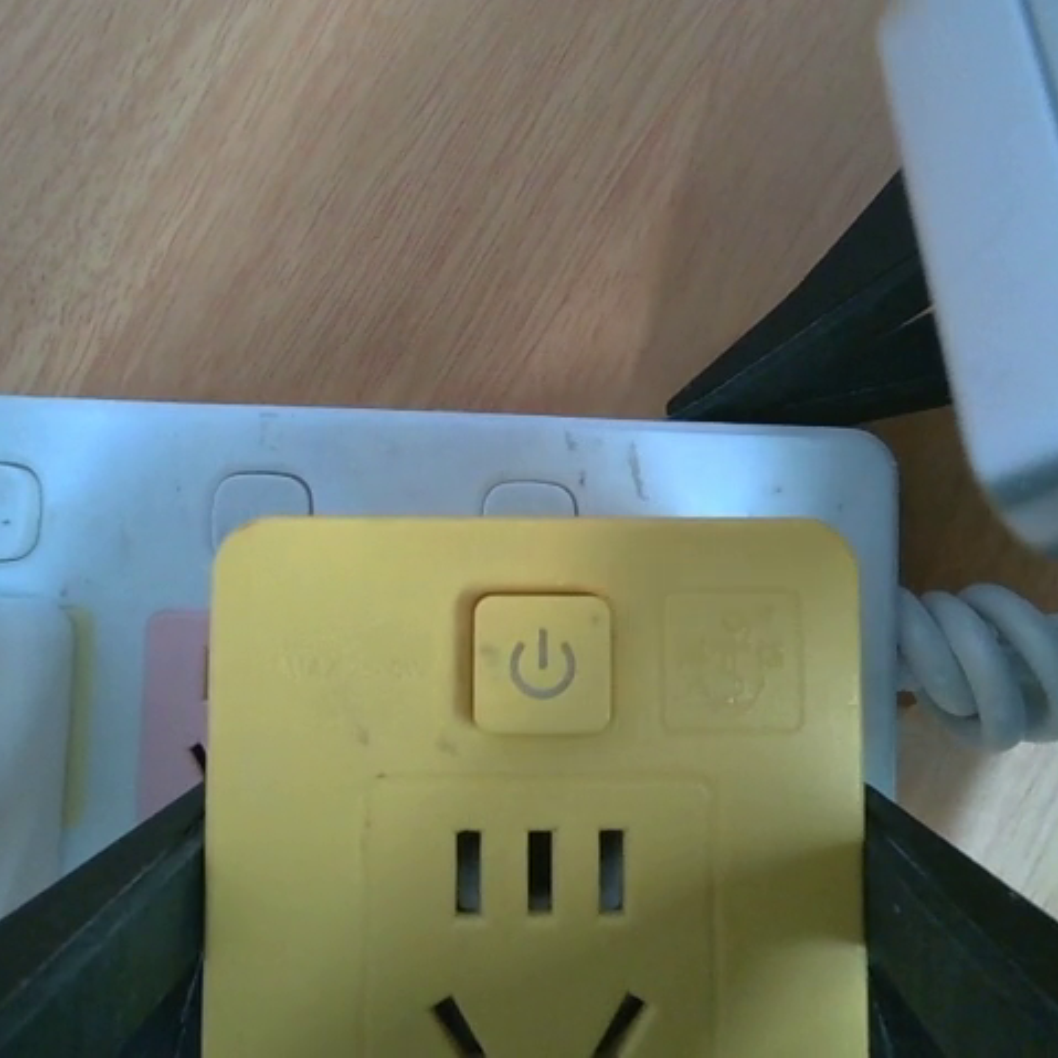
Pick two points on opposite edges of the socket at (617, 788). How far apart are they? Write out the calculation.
True size ≈ 5.9 cm
Edge pixels: (208, 788), (860, 788)
Size in pixels = 860 − 208 = 652 px
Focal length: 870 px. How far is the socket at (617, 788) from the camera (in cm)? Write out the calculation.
Distance from the camera = focal length × true size / size in pixels = 870 × 5.9 / 652 = 7.9 cm
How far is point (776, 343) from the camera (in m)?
0.138
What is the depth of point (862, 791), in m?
0.080
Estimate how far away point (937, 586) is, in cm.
17.0
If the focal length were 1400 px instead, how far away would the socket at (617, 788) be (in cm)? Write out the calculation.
Distance from the camera = focal length × true size / size in pixels = 1400 × 5.9 / 652 = 12.7 cm
